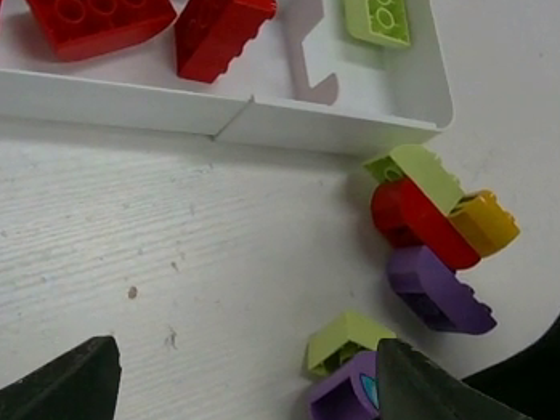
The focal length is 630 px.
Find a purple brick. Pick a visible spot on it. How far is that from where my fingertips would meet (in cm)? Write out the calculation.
Where the fingertips would meet: pixel (254, 351), depth ~ 14.9 cm
Purple brick: pixel (427, 286), depth ~ 33.3 cm
Ahead = object depth - fingertip depth = 33.3 - 14.9 = 18.4 cm
Right of the fingertips ~ 8.5 cm
Down from the fingertips ~ -1.5 cm
Straight-line distance = sqrt(ahead**2 + right**2 + down**2) = sqrt(18.4**2 + 8.5**2 + (-1.5)**2) = 20.3 cm
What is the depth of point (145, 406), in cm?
27.0
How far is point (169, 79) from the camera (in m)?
0.310
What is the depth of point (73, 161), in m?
0.279
